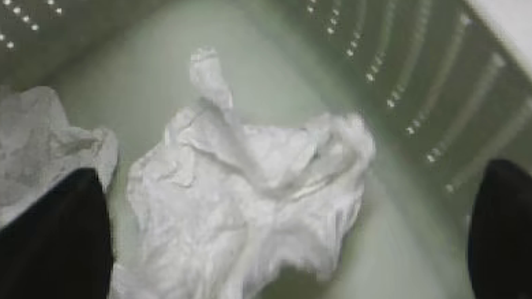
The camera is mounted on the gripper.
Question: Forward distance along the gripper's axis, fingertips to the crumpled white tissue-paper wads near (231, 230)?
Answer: I'd say 102 millimeters.

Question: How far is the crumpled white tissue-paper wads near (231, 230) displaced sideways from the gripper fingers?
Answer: 22 millimeters to the left, approximately.

